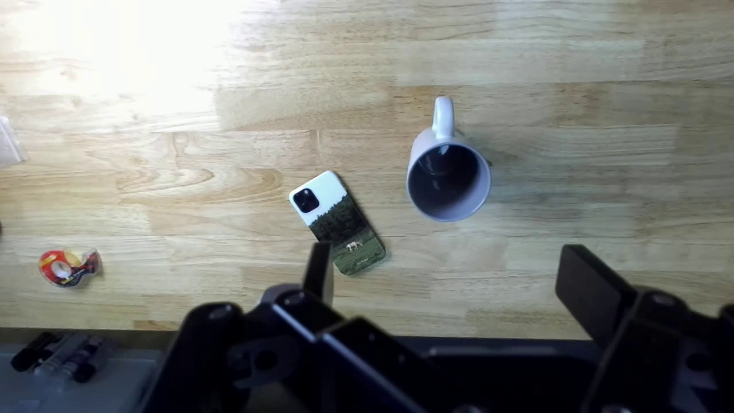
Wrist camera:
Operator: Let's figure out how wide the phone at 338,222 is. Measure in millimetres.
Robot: 77
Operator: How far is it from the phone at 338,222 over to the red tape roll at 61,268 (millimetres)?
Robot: 433
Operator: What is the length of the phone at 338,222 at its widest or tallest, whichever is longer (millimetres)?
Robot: 148
